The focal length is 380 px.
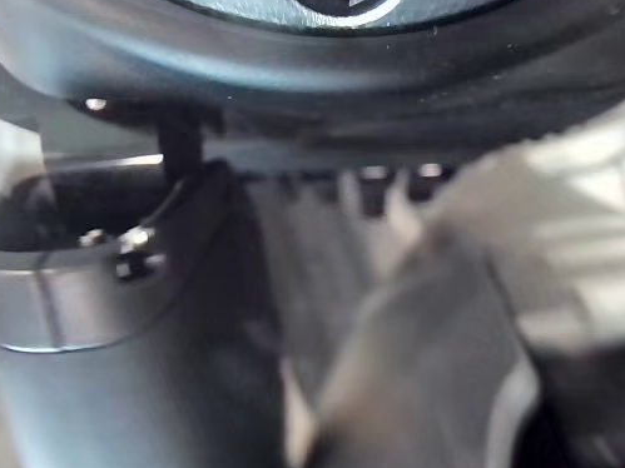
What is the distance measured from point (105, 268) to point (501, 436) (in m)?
0.074

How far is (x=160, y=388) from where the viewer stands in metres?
0.054

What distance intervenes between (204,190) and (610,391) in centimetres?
9.2

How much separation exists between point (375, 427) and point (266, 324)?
3.3 cm

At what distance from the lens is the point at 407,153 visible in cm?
6.9

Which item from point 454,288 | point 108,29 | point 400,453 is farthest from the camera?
point 454,288

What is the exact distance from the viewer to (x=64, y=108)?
5.6cm

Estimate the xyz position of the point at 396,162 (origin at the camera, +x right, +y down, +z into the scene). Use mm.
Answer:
(16, -14, 72)

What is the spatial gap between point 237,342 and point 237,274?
0.038 feet

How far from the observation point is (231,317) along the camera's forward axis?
0.203 feet

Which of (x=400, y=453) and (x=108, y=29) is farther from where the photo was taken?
(x=400, y=453)

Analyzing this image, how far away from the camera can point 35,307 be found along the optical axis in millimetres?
50

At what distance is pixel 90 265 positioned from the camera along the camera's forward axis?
1.93 inches

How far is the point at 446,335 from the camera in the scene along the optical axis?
3.66 inches

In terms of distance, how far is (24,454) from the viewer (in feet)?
0.202

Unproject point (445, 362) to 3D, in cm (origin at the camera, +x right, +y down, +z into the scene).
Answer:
(3.1, 3.0, 8.8)

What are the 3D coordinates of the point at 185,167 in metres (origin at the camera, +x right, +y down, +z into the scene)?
(-0.020, -0.010, 0.059)

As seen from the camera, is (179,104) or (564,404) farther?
(564,404)

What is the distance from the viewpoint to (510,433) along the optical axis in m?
0.071

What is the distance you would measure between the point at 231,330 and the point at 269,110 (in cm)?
3.5

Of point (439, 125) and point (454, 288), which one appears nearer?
point (439, 125)

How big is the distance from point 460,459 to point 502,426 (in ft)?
0.034

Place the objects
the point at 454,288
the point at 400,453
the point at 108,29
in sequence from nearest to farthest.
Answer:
the point at 108,29, the point at 400,453, the point at 454,288
